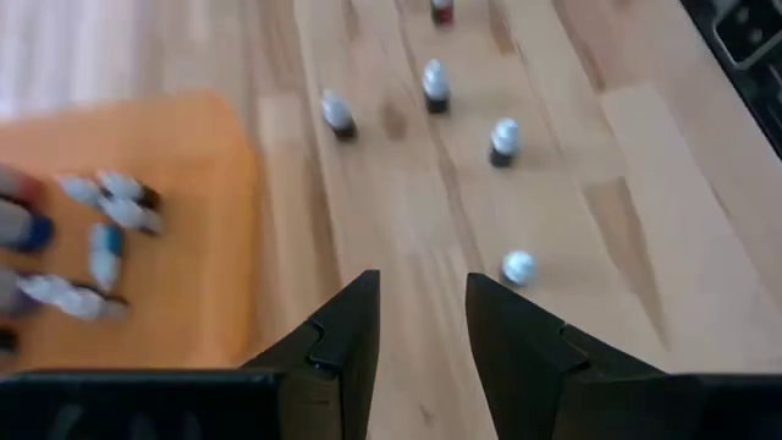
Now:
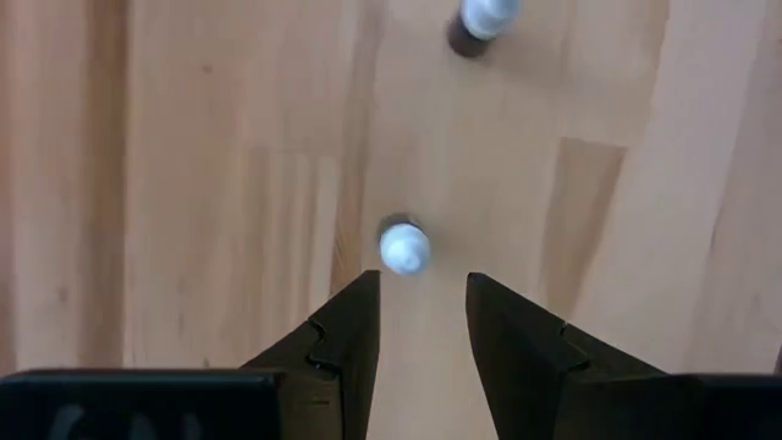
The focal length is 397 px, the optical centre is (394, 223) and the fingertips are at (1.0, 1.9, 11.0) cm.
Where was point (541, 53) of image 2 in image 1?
[543, 151]
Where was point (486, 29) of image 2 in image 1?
[508, 148]
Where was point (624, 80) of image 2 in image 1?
[598, 144]
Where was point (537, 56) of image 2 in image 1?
[542, 154]
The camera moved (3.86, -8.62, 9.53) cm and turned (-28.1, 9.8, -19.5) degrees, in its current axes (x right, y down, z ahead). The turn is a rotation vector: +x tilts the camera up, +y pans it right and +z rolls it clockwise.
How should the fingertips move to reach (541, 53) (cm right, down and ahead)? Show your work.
Match in image 1: (543, 151)
Lens distortion: small
Corrected for the turn = (543, 151) rotated by (28.1, -9.8, 19.5) degrees = (545, -17)
Disparity in y = -17 - 53 = -70 px
Pixels from centre = -17 - 223 = -240 px
Depth = (focal length · move down - pixels from centre · move ahead) / disparity = (397 · (-8.62) - (-240) · 9.53) / (-70) = (-3422.14 - (-2287.2)) / (-70) = -1134.94 / (-70) = 16.2 cm
Right of the camera ≈ 6.1 cm
Down from the camera ≈ -7.0 cm
From the fingertips = (right, down, depth) - fingertips = (6.1, -7.0, 16.2) - (1.0, 1.9, 11.0) = (5.1, -8.9, 5.2) cm
If I closed now, would that point be between the fingertips? no
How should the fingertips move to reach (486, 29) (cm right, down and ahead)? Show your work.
Match in image 1: (508, 148)
Lens distortion: small
Corrected for the turn = (508, 148) rotated by (28.1, -9.8, 19.5) degrees = (512, -38)
Disparity in y = -38 - 29 = -67 px
Pixels from centre = -38 - 223 = -261 px
Depth = (focal length · move down - pixels from centre · move ahead) / disparity = (397 · (-8.62) - (-261) · 9.53) / (-67) = (-3422.14 - (-2487.33)) / (-67) = -934.81 / (-67) = 14.0 cm
Right of the camera = (x - centre x) · depth / focal length = (486 - 394) · 14.0 / 397 = 3.2 cm
Down from the camera = (y - centre y) · depth / focal length = (29 - 223) · 14.0 / 397 = -6.8 cm
From the fingertips = (right, down, depth) - fingertips = (3.2, -6.8, 14.0) - (1.0, 1.9, 11.0) = (2.2, -8.7, 3.0) cm
If I closed now, would that point be between the fingertips? no
